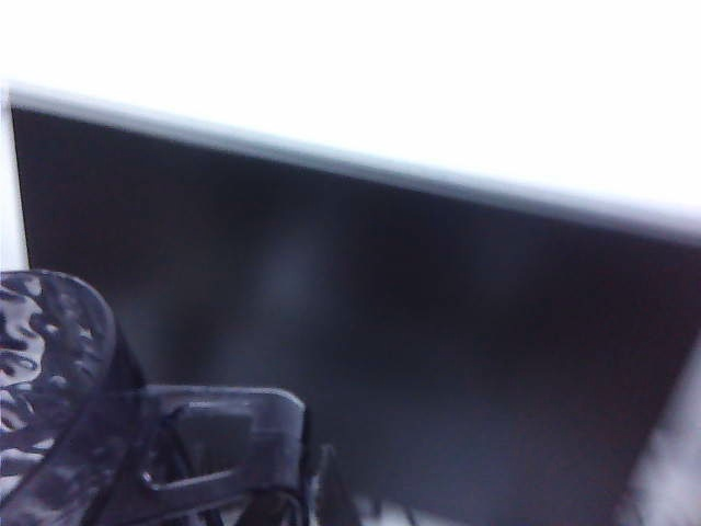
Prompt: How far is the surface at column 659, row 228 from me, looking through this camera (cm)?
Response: 30.8

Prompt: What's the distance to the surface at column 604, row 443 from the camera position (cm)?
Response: 36.7

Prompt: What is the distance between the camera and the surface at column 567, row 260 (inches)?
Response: 12.7

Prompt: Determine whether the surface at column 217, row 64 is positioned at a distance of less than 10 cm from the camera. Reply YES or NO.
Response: NO

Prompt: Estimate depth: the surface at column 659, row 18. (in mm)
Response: 281

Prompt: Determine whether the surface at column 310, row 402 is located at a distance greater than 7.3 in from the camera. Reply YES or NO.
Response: YES

